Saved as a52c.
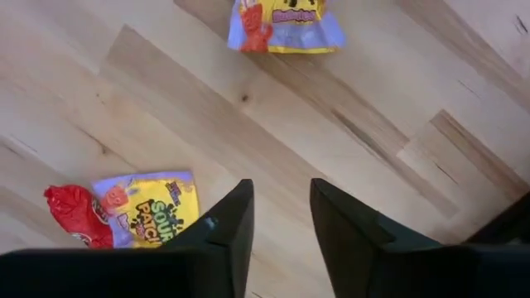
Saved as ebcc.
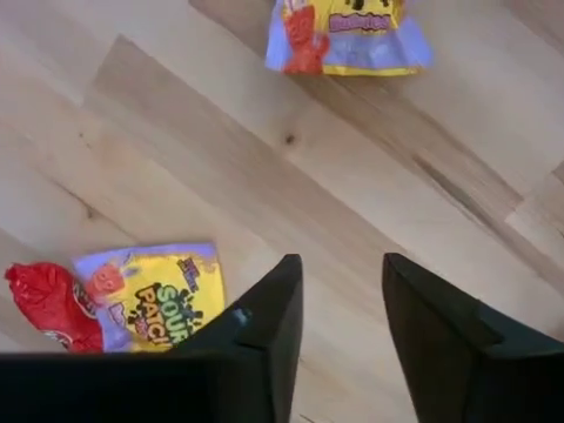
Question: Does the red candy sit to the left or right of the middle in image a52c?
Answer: Left.

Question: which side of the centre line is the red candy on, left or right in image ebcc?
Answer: Left.

